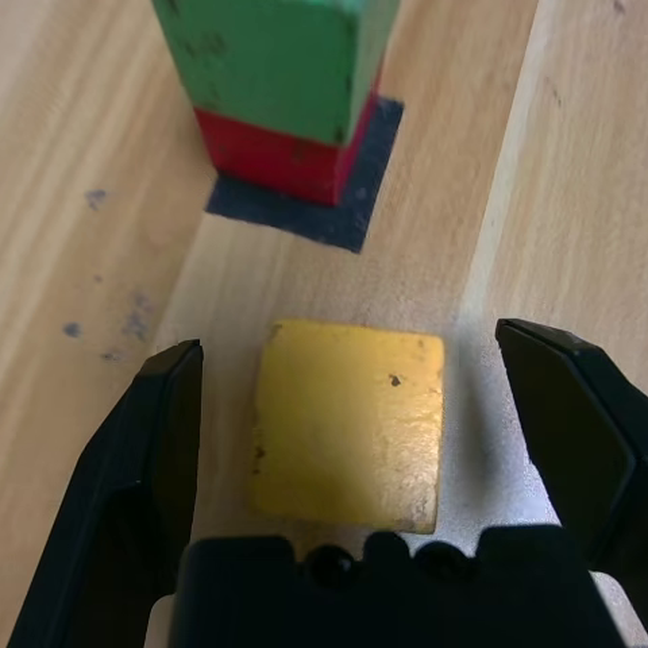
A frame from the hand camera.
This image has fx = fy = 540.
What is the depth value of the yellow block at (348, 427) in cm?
10.5
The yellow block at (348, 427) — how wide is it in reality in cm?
3.7
